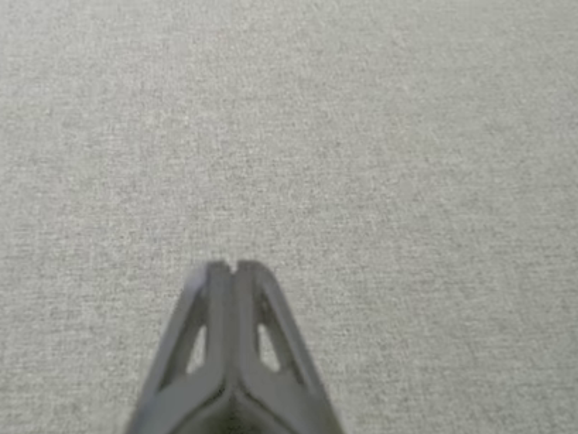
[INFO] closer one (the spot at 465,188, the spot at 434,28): The spot at 465,188
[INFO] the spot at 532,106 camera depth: 293 mm
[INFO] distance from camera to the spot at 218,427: 76 mm
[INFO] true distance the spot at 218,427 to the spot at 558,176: 218 mm
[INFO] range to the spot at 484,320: 213 mm
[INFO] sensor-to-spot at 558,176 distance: 262 mm
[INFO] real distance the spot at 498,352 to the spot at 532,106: 128 mm
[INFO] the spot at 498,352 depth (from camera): 206 mm
